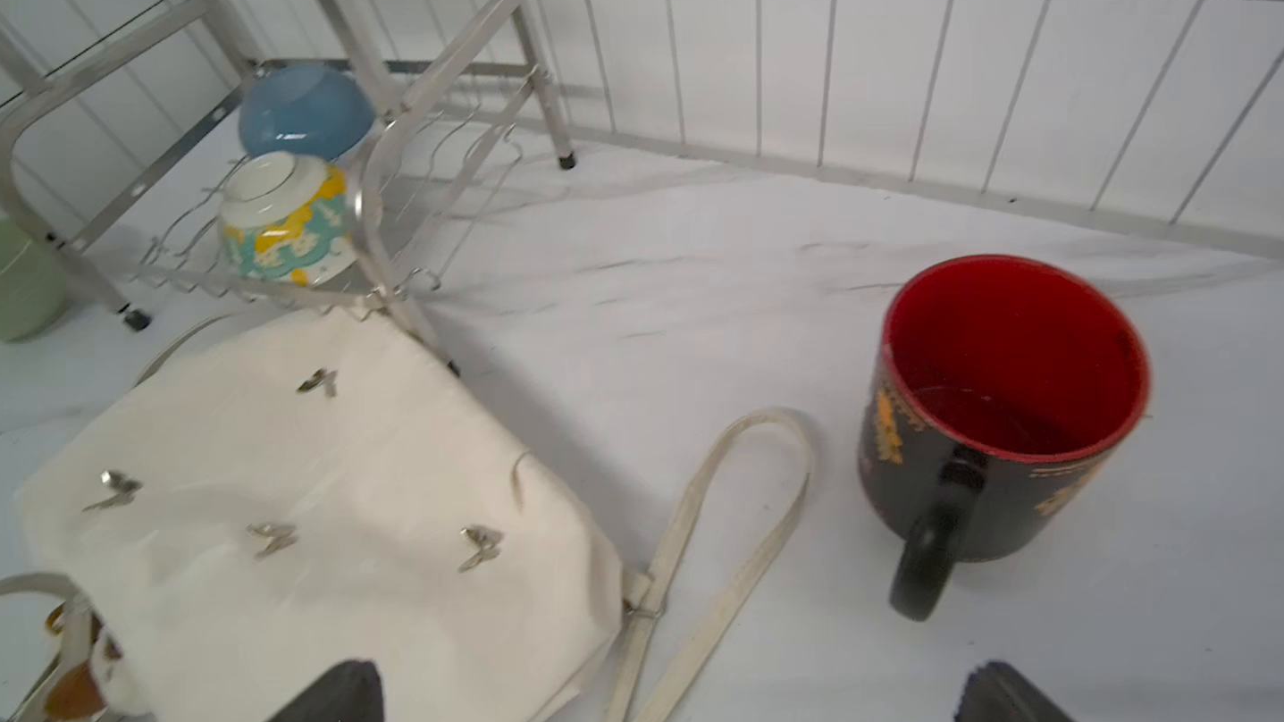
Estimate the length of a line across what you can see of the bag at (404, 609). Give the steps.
Actual size ≈ 39.0 cm
Edge pixels: (23, 518), (693, 678)
Size in pixels = √((693 - 23)² + (678 - 518)²) = 689 px
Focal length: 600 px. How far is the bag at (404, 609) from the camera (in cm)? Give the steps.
Distance = focal length · actual size / size in pixels = 600 · 39.0 / 689 = 34.0 cm
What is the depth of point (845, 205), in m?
0.49
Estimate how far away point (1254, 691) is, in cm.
27.2
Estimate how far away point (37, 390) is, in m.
0.49
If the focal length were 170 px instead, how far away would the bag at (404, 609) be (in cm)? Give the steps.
Distance = focal length · actual size / size in pixels = 170 · 39.0 / 689 = 9.6 cm
